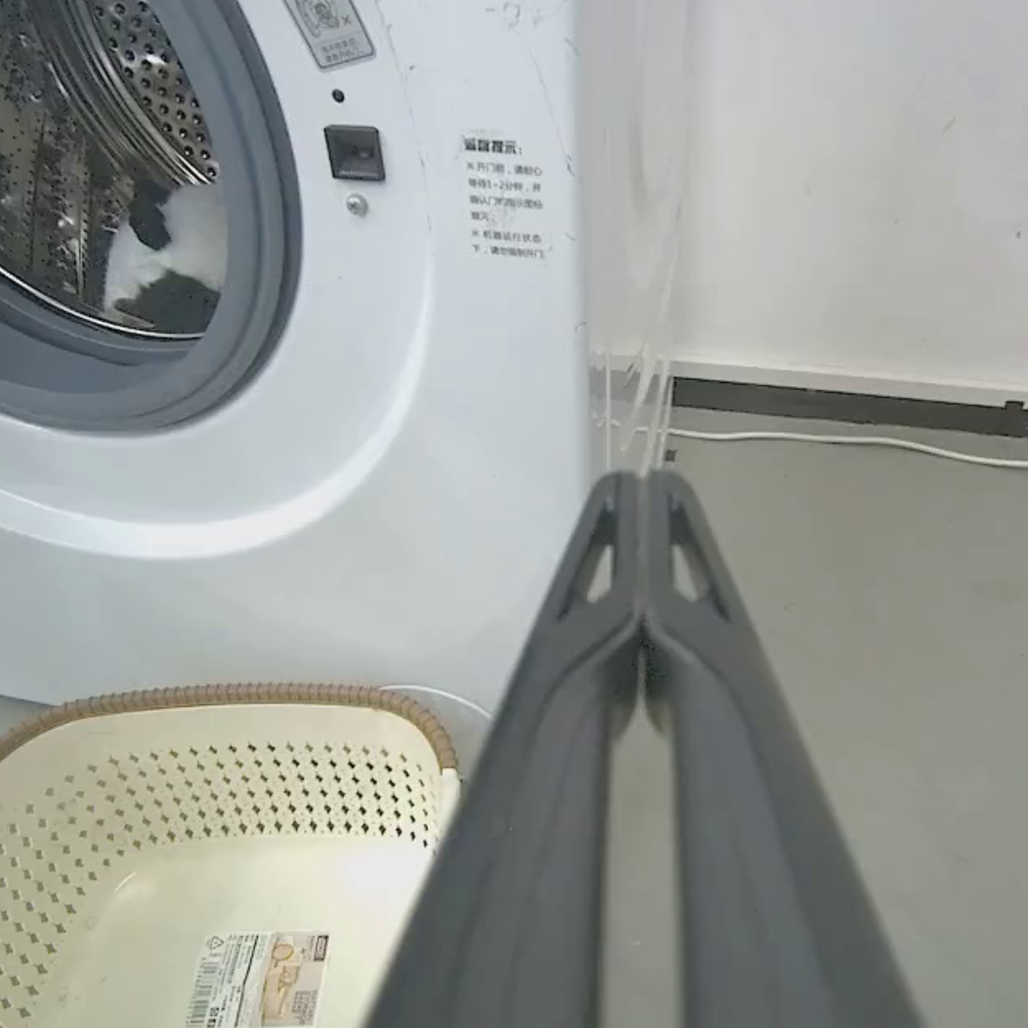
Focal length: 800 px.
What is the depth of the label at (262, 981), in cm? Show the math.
True size ~ 8.4 cm
Endpoints: (194, 981), (323, 981)
Size in pixels = 323 - 194 = 129 px
Distance from the camera = focal length * true size / size in pixels = 800 * 8.4 / 129 = 52.1 cm
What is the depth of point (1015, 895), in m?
0.553
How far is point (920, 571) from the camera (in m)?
0.796
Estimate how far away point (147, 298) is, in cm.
53.2
